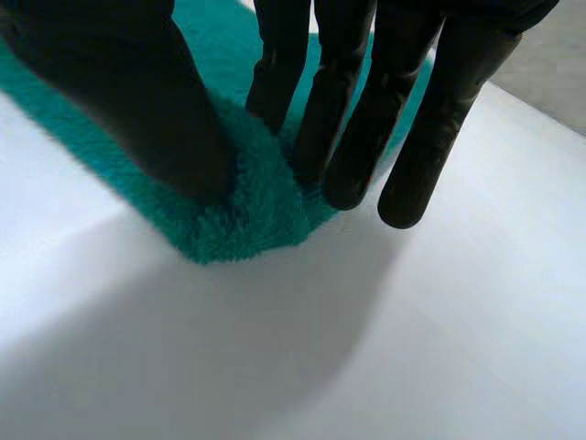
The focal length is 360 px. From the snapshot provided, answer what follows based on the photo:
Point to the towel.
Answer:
(257,211)

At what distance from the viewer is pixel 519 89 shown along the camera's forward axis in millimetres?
542

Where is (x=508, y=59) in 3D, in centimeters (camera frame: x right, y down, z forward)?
(32.8, -23.6, 53.5)

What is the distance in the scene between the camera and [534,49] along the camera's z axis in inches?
20.23

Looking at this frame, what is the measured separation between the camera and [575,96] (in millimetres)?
507

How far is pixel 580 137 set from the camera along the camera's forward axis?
0.50 metres

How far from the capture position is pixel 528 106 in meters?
0.53

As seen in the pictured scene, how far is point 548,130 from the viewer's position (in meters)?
0.47

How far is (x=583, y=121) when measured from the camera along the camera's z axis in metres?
0.51

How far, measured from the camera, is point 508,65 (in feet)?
1.76
